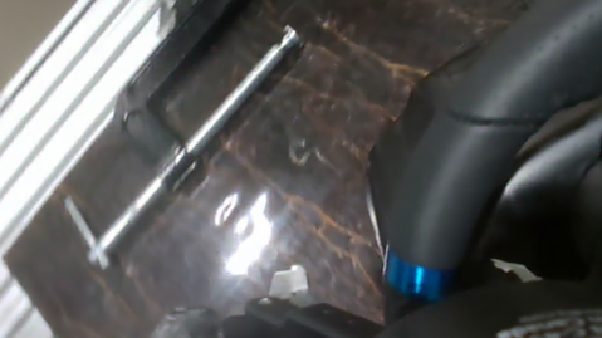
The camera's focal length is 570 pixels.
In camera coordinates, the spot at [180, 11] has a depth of 23.2 inches.
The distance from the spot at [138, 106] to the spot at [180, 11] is 4.3 inches.
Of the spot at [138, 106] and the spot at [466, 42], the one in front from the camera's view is the spot at [466, 42].
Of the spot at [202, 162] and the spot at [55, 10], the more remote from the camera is the spot at [55, 10].
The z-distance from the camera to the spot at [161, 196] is 21.4 inches.
